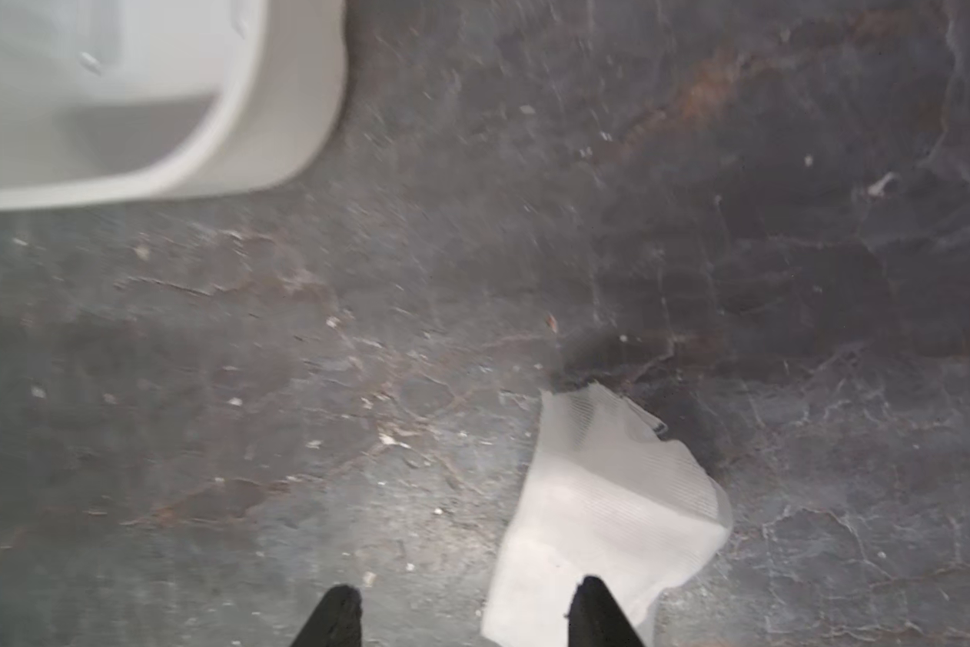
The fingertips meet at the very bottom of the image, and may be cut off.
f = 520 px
<question>Moving forward 3 cm along where it's aimed, does the hand stay short of the wipe at (603, 524)?</question>
<answer>yes</answer>
<question>gripper has to go left to reach the wipe at (603, 524)?</question>
<answer>no</answer>
